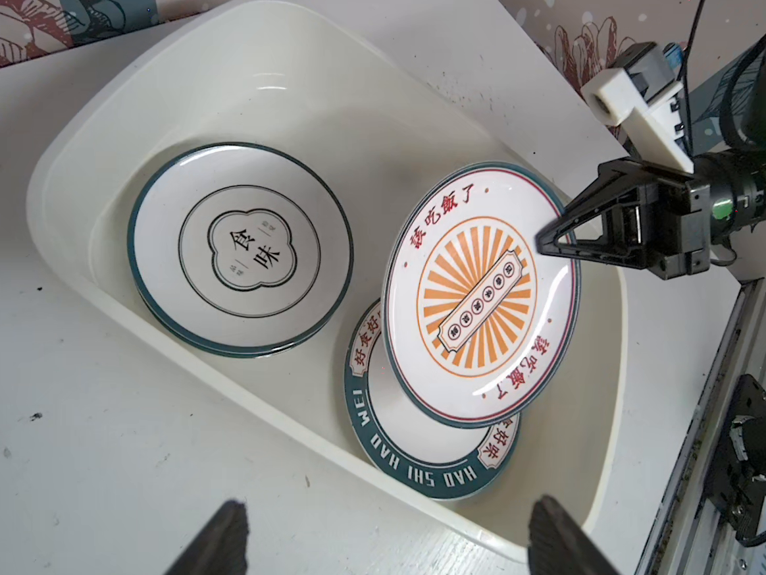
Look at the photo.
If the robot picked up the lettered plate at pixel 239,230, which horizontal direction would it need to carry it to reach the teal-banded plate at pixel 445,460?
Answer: Right
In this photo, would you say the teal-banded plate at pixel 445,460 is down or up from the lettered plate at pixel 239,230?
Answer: Down
